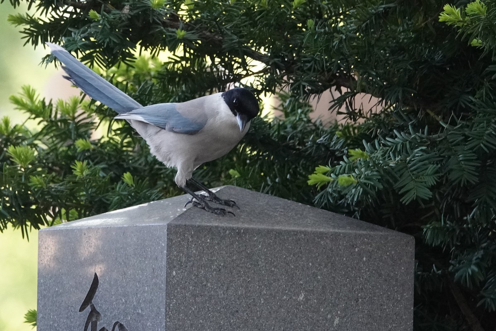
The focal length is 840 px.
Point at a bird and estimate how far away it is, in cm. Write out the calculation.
Location: (175, 126)
Edge pixels: (47, 44), (227, 151)
Size in the image = sqrt((227 - 47)^2 + (151 - 44)^2) = 209 px
Physical size: about 23.0 cm
Depth = focal length * physical size / size in the image = 840 * 23.0 / 209 = 92.4 cm
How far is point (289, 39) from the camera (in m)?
0.951
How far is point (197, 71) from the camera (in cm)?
104.2
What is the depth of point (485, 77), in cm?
88.1
